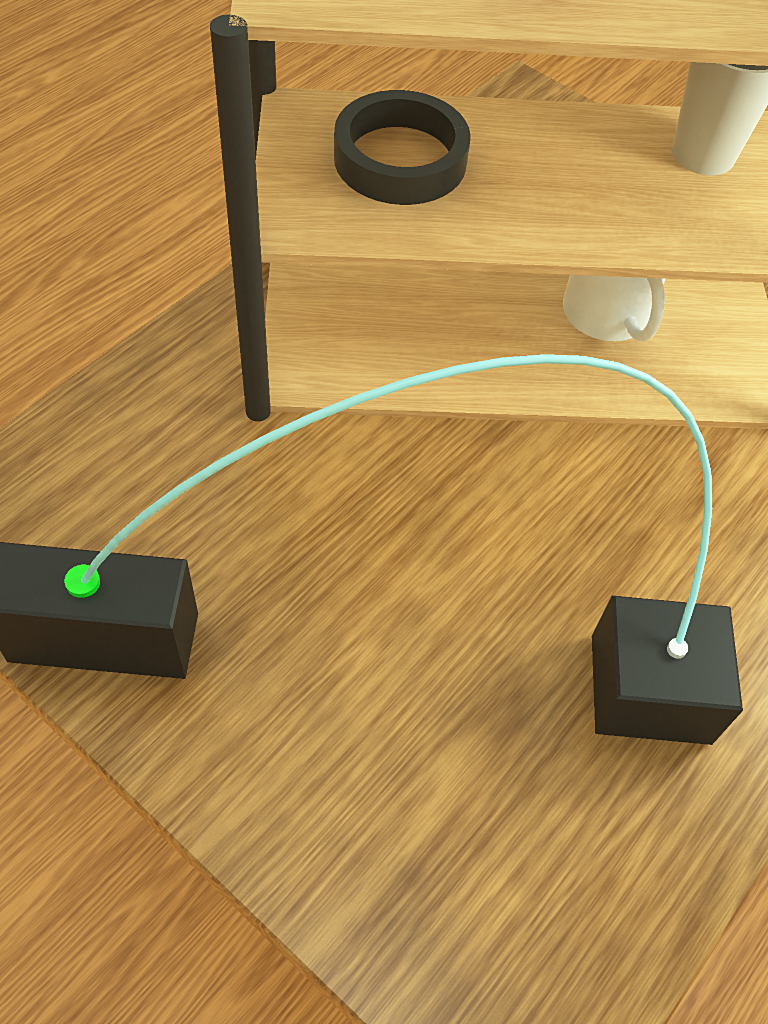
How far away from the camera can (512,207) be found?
2.422 feet

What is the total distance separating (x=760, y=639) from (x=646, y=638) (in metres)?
0.129

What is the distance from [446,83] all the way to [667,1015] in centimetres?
198.9

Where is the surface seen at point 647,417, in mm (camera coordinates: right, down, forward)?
(217, -78, 852)

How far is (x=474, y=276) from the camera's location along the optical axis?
93.0 centimetres

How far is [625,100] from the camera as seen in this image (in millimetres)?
2194

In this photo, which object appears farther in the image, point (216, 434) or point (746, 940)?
point (746, 940)

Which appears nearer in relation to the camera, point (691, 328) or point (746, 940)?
point (691, 328)

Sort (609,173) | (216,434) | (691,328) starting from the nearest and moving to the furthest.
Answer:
(609,173) < (216,434) < (691,328)

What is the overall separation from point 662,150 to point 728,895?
0.532 m

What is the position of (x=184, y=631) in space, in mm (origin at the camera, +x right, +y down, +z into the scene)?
(-133, 80, 690)

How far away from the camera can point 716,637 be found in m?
0.679

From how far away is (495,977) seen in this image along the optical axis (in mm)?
620

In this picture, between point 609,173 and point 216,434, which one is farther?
point 216,434

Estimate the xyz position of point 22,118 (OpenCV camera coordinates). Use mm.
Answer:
(-720, -783, 2056)

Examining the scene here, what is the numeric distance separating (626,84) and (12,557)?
197.9 cm

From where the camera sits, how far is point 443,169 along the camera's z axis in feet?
2.362

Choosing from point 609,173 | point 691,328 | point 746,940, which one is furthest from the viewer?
point 746,940

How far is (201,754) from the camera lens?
68.5 cm

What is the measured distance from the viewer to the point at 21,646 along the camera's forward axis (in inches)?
27.02

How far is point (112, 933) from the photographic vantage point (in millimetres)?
1245

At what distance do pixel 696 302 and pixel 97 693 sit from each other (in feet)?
2.005

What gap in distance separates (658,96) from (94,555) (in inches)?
76.83
